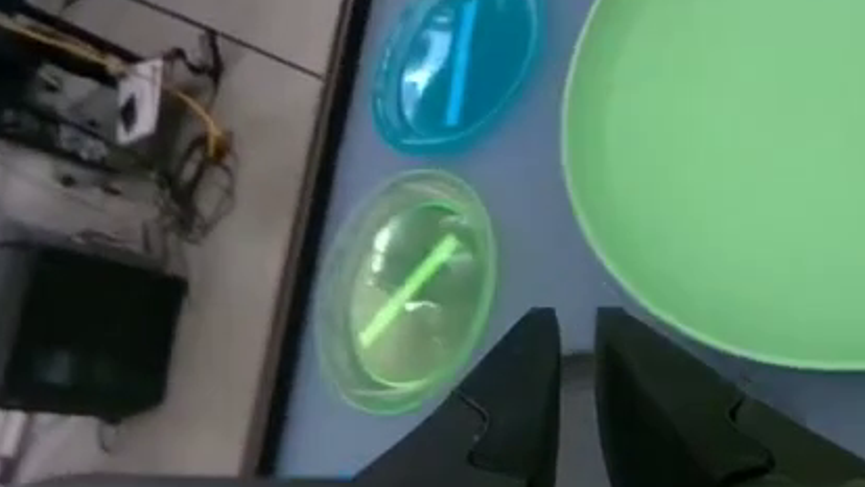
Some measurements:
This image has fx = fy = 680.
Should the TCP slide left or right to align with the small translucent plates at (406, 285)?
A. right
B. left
B

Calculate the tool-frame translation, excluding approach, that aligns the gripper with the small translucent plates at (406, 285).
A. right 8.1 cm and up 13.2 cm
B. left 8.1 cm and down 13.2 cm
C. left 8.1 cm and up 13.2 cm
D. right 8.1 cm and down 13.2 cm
B

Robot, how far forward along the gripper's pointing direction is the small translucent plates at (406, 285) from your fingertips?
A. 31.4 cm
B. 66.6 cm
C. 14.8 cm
A

